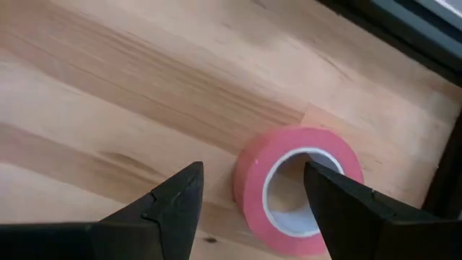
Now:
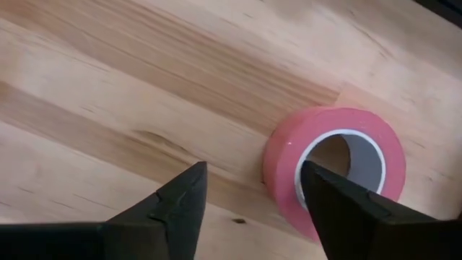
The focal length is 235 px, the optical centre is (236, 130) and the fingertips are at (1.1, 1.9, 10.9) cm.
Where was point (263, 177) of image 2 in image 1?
[234, 196]
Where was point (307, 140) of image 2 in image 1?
[274, 158]
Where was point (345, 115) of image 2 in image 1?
[309, 135]
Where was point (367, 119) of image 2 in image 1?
[329, 138]
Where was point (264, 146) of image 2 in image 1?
[233, 165]
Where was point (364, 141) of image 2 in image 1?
[326, 158]
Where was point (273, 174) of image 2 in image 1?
[242, 192]
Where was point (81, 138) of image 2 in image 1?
[44, 160]
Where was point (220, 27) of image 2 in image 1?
[191, 52]
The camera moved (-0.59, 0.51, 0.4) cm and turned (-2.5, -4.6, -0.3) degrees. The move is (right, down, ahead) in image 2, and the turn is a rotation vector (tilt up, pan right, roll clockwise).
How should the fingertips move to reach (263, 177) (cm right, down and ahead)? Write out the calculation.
Match in image 1: (234, 196)
Lens distortion: small
Corrected for the turn = (234, 196) rotated by (2.5, 4.6, 0.3) degrees = (252, 185)
Shift in x = 252 - 263 = -11 px
Pixels from centre = 252 - 236 = 16 px
Depth = (focal length * move right - pixels from centre * move ahead) / shift = (235 * (-0.59) - 16 * 0.4) / (-11) = (-138.65 - 6.4) / (-11) = -145.05 / (-11) = 13.2 cm
Right of the camera = (x - centre x) * depth / focal length = (263 - 236) * 13.2 / 235 = 1.5 cm
Down from the camera = (y - centre y) * depth / focal length = (177 - 130) * 13.2 / 235 = 2.6 cm
From the fingertips = (right, down, depth) - fingertips = (1.5, 2.6, 13.2) - (1.1, 1.9, 10.9) = (0.4, 0.7, 2.3) cm
Between the fingers? no
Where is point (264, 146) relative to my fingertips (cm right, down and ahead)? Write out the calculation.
Match in image 1: (233, 165)
Lens distortion: small
Corrected for the turn = (233, 165) rotated by (2.5, 4.6, 0.3) degrees = (252, 155)
Shift in x = 252 - 264 = -12 px
Pixels from centre = 252 - 236 = 16 px
Depth = (focal length * move right - pixels from centre * move ahead) / shift = (235 * (-0.59) - 16 * 0.4) / (-12) = (-138.65 - 6.4) / (-12) = -145.05 / (-12) = 12.1 cm
Right of the camera = (x - centre x) * depth / focal length = (264 - 236) * 12.1 / 235 = 1.4 cm
Down from the camera = (y - centre y) * depth / focal length = (146 - 130) * 12.1 / 235 = 0.8 cm
From the fingertips = (right, down, depth) - fingertips = (1.4, 0.8, 12.1) - (1.1, 1.9, 10.9) = (0.3, -1.1, 1.2) cm
Between the fingers? maybe
